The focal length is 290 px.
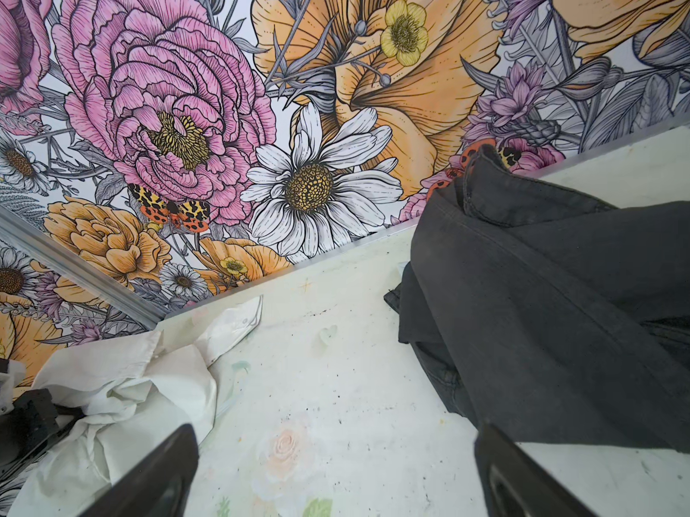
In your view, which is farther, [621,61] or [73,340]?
[73,340]

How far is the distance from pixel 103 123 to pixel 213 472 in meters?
0.550

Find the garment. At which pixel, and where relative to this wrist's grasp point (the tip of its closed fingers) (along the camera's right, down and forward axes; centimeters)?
(578,291), offset (19.3, -2.9, 14.9)

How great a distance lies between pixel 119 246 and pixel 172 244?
0.451ft

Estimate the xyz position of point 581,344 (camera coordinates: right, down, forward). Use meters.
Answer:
(0.187, 0.064, 0.234)

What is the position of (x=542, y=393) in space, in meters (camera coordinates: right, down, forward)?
(0.161, 0.104, 0.238)

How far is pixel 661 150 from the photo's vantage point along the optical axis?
1.268ft

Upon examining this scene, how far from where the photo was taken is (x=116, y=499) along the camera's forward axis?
5.9cm

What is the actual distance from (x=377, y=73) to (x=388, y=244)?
9.70 inches

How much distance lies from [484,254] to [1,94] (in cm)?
74.2

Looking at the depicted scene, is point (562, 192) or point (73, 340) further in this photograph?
point (73, 340)

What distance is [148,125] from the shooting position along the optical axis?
1.560 ft

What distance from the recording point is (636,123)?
17.30 inches

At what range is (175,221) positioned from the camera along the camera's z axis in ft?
1.994

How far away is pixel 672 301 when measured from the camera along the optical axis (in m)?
0.239

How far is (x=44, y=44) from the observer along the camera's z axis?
0.409 m

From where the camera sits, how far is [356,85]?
421mm

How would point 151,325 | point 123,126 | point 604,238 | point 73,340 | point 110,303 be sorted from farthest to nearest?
point 151,325 → point 110,303 → point 73,340 → point 123,126 → point 604,238
